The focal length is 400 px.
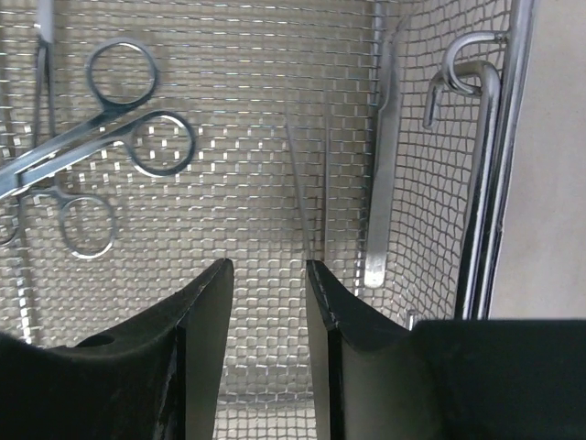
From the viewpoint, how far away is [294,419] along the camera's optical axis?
202 millimetres

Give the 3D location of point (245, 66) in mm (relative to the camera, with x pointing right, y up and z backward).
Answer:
(-19, 63, -162)

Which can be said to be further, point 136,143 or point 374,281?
point 374,281

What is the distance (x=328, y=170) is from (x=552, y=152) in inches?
4.19

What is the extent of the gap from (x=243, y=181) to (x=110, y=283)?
0.077 metres

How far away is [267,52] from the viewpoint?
0.162 meters

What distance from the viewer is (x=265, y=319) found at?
19.0cm

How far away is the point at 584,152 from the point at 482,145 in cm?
11.4

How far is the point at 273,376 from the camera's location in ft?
0.653

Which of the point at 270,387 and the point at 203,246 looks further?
the point at 270,387

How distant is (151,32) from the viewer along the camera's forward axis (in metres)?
0.156

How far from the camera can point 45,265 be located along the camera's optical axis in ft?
0.571

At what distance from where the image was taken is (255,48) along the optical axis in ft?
0.528

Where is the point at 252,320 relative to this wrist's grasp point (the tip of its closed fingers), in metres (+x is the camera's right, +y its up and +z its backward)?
(-0.011, -0.030, -0.041)

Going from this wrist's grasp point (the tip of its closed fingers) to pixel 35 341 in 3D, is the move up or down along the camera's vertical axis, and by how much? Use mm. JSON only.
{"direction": "down", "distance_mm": 39}

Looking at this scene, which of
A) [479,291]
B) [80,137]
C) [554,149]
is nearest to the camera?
[479,291]

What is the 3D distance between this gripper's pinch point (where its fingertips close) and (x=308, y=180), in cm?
4.7

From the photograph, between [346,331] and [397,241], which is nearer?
[346,331]

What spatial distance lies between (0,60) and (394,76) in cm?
15.8

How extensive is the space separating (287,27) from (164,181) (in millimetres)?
82

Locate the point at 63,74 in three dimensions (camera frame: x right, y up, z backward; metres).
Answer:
(-0.092, 0.058, -0.156)

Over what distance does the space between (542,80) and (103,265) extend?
21.3 centimetres

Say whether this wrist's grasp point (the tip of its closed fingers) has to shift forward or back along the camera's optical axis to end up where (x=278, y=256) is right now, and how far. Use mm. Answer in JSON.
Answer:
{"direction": "forward", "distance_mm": 34}

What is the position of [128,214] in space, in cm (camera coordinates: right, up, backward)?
(-7.2, 0.2, -17.2)

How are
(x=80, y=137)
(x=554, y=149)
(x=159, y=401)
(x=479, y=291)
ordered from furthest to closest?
(x=554, y=149) → (x=80, y=137) → (x=479, y=291) → (x=159, y=401)

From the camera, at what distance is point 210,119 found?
0.165 metres

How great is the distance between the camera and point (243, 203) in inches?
6.91
